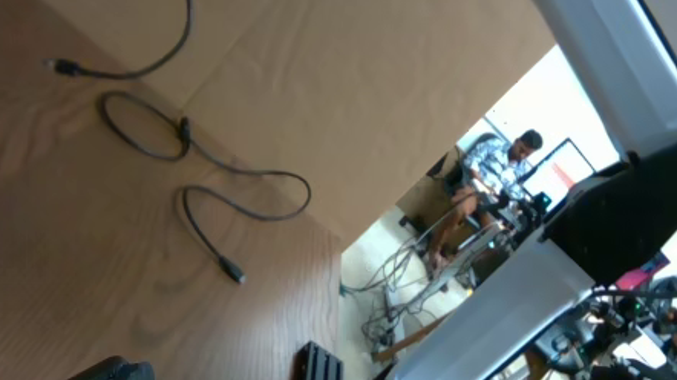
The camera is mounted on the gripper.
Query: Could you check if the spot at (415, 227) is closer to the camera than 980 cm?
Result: Yes.
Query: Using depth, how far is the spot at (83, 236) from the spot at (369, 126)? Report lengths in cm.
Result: 52.4 cm.
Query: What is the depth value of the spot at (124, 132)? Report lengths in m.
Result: 0.740 m.
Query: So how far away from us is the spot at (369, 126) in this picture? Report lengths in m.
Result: 0.919 m.
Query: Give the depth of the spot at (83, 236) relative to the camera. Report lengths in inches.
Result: 21.5 in.
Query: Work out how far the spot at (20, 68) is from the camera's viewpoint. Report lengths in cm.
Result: 67.8 cm.
